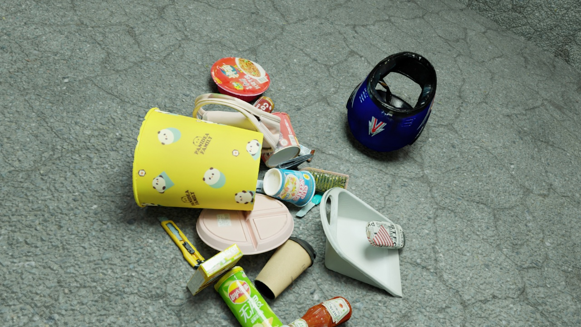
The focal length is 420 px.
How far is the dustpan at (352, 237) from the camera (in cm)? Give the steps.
Edge pixels: (328, 190), (401, 296)
True span across the view: about 31.8 cm
Apparent span = sqrt((401 - 328)^2 + (296 - 190)^2) = 129 px
Distance from the camera = focal length * true span / apparent span = 420 * 31.8 / 129 = 103.5 cm
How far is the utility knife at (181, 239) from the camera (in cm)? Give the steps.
Edge pixels: (159, 217), (199, 265)
True span across the view: about 14.3 cm
Apparent span = sqrt((199 - 159)^2 + (265 - 217)^2) = 62 px
Distance from the camera = focal length * true span / apparent span = 420 * 14.3 / 62 = 96.9 cm
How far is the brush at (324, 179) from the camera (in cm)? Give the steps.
Edge pixels: (300, 170), (348, 179)
True span across the view: about 13.7 cm
Apparent span = sqrt((348 - 300)^2 + (179 - 170)^2) = 49 px
Distance from the camera = focal length * true span / apparent span = 420 * 13.7 / 49 = 117.4 cm
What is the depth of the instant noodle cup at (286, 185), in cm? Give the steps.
Edge pixels: (262, 186), (315, 186)
True span across the view: about 13.6 cm
Apparent span = 315 - 262 = 53 px
Distance from the camera = focal length * true span / apparent span = 420 * 13.6 / 53 = 107.8 cm
